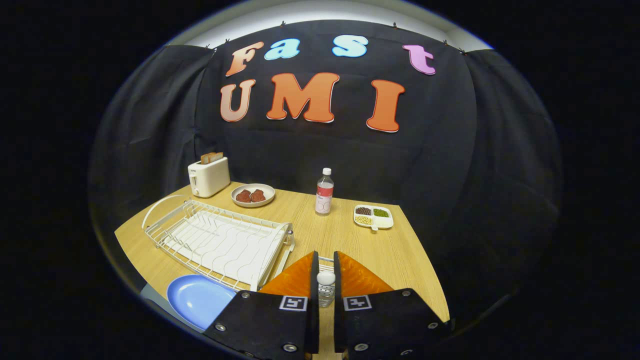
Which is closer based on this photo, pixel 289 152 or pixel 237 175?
pixel 289 152

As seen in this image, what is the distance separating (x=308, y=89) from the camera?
626mm

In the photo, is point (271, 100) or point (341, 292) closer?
point (341, 292)

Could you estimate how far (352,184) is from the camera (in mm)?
786

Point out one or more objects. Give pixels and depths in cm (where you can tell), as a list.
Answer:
- wire mesh basket [326,296]
- white divided tray [373,216]: 56.0 cm
- blue plate [200,300]
- round dish [252,194]: 64.7 cm
- white toaster [208,176]: 56.5 cm
- clear bottle [324,192]

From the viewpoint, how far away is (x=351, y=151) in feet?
2.36

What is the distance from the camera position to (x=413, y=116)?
0.59m

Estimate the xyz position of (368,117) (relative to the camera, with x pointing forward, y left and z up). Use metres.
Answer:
(0.636, -0.191, 0.343)

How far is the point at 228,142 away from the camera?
0.83 metres

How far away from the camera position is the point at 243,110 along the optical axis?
28.75 inches

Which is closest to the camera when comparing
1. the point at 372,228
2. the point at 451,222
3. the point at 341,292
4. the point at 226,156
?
the point at 341,292

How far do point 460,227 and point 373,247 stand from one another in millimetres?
540

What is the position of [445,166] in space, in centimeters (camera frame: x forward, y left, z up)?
(63.1, -58.2, 11.0)

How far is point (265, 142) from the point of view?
2.570ft

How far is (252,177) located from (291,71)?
2.314 ft

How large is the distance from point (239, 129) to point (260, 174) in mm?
323

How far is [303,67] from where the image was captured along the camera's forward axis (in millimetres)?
577

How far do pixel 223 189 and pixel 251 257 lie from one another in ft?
1.63
